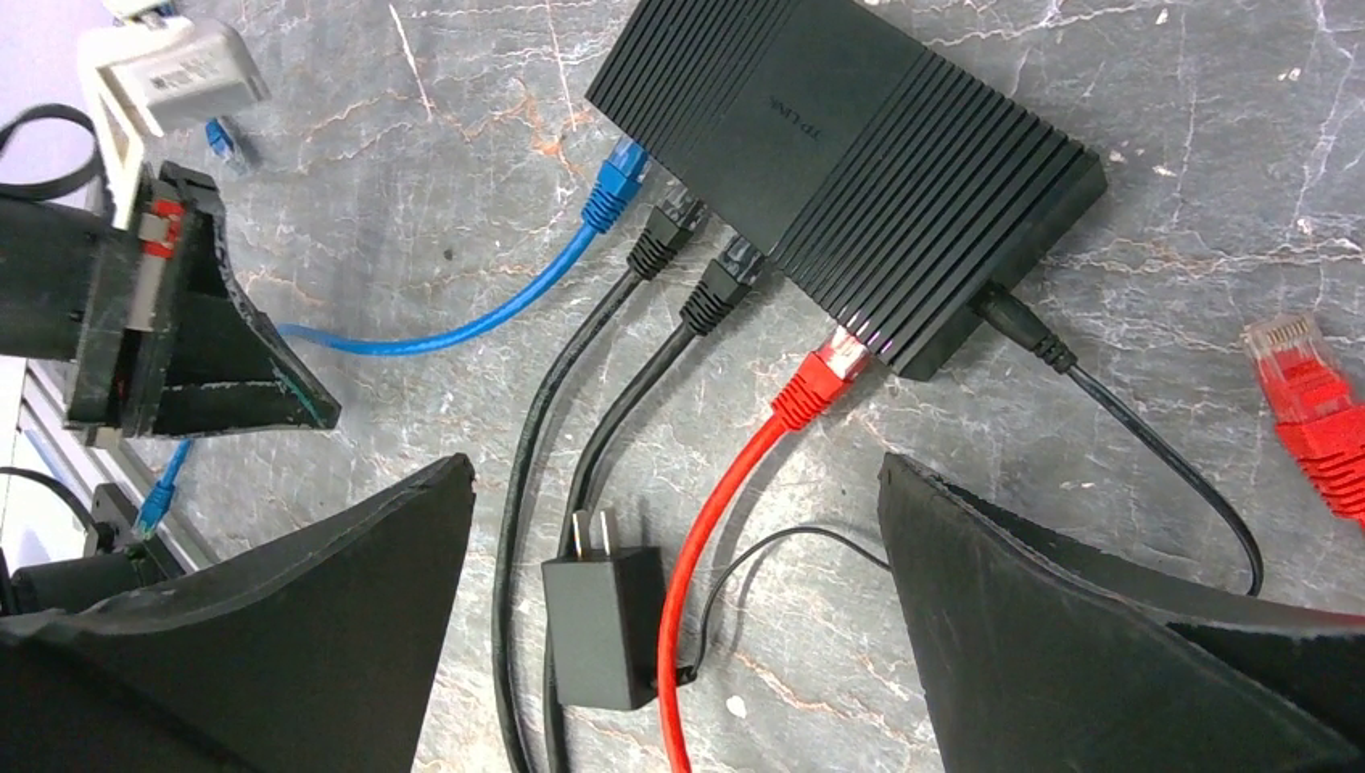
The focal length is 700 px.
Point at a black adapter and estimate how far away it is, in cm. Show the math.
Location: (604, 583)
Edges: (603, 511), (603, 707)
Span in pixels = 707 - 511 = 196 px
Physical span ≈ 6.4 cm
Distance from the camera = focal length × physical span / span in pixels = 700 × 6.4 / 196 = 22.9 cm
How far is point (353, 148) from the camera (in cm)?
34.6
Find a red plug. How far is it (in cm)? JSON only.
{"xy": [1320, 417], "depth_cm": 14.1}
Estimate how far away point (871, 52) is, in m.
0.17
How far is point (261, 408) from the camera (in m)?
0.31
